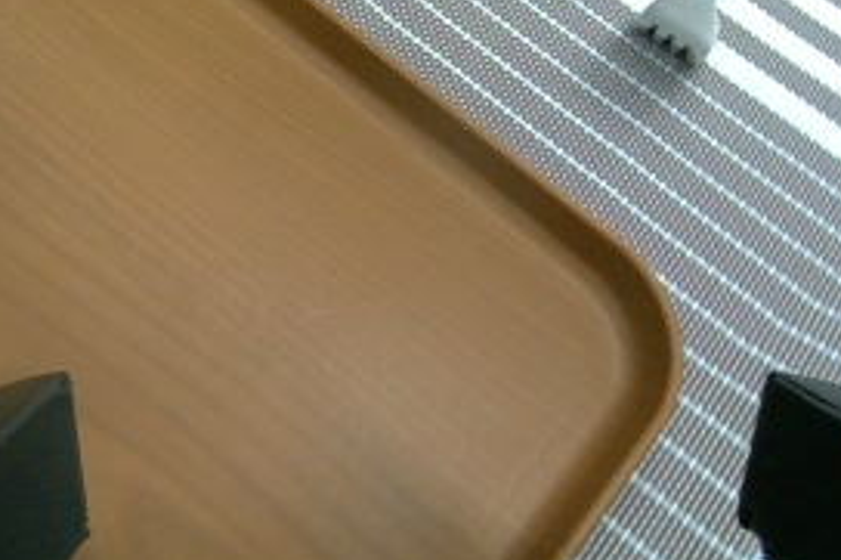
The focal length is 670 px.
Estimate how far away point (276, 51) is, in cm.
18.1
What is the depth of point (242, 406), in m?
0.15
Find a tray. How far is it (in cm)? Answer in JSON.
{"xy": [128, 187], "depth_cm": 16.3}
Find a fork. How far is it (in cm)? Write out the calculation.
Position in the image: (678, 20)
Edge pixels: (638, 19), (718, 25)
Apparent size = √((718 − 638)² + (25 − 19)²) = 80 px
True size ≈ 2.4 cm
Distance from the camera = focal length × true size ÷ apparent size = 670 × 2.4 ÷ 80 = 20.1 cm
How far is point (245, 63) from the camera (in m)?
0.18
